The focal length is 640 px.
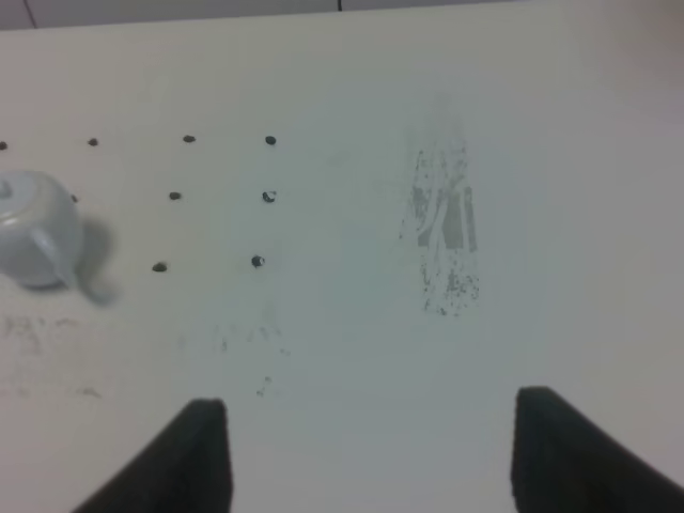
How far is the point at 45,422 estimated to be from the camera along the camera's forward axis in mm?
407

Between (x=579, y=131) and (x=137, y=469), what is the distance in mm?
520

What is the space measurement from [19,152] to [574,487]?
1.954 ft

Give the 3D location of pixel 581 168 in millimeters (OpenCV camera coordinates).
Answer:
(190, -73, 510)

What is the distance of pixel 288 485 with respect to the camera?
0.369 m

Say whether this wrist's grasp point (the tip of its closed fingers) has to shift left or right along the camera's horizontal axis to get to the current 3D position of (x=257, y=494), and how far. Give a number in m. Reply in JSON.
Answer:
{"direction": "left", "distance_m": 0.052}

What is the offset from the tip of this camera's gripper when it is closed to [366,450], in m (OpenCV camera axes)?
(0.011, 0.080, 0.258)

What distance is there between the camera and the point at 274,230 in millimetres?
495

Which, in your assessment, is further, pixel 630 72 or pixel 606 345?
pixel 630 72

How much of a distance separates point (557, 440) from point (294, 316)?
35.1 cm

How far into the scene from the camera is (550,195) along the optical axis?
0.494 meters

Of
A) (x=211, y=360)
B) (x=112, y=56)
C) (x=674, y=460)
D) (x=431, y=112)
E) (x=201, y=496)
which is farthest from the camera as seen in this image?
(x=112, y=56)

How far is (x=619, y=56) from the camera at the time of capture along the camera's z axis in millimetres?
600

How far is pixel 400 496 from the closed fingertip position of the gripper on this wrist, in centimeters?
26.2

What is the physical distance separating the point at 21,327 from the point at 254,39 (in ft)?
1.239

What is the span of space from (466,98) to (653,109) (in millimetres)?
155

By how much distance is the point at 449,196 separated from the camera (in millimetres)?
503

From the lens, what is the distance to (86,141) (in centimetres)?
58.3

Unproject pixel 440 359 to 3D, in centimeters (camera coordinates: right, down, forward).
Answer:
(6.4, 6.3, 41.1)

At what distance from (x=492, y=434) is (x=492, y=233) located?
0.516 feet

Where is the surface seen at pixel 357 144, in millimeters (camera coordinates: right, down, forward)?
(15, -99, 551)

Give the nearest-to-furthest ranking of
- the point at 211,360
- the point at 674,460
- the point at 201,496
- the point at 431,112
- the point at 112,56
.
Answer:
the point at 201,496
the point at 674,460
the point at 211,360
the point at 431,112
the point at 112,56

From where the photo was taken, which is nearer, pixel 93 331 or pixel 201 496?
pixel 201 496

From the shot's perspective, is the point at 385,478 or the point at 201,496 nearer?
the point at 201,496

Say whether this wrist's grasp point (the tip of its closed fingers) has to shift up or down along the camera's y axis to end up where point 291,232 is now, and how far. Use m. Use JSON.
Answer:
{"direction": "up", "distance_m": 0.052}

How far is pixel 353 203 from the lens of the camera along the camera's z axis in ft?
1.662

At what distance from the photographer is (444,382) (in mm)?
401
